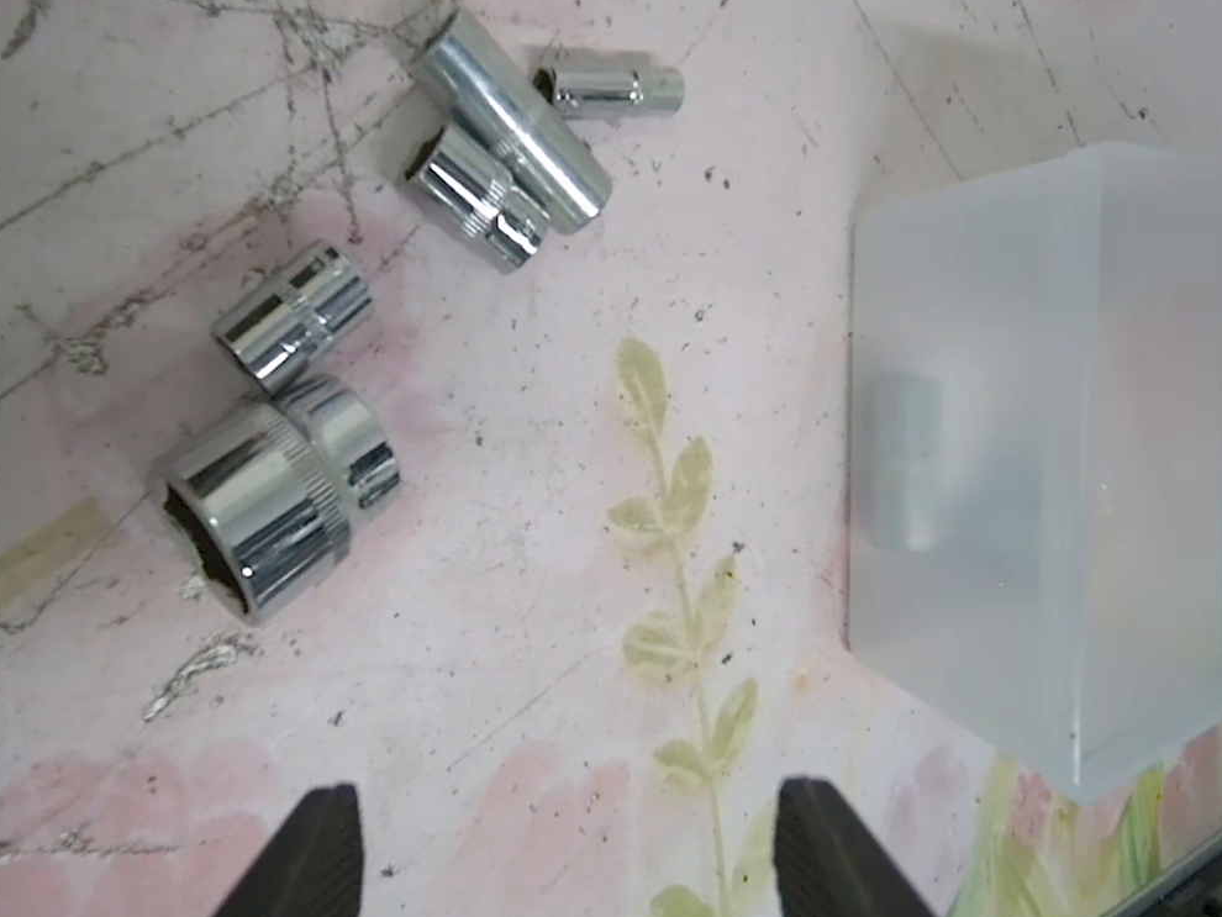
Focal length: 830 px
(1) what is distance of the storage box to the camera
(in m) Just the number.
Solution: 0.192
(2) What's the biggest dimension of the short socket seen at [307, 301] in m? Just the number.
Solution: 0.025
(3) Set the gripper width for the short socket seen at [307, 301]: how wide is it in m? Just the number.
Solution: 0.016
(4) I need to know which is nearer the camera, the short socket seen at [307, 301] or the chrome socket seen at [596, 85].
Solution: short socket
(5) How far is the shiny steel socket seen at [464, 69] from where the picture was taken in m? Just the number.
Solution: 0.164
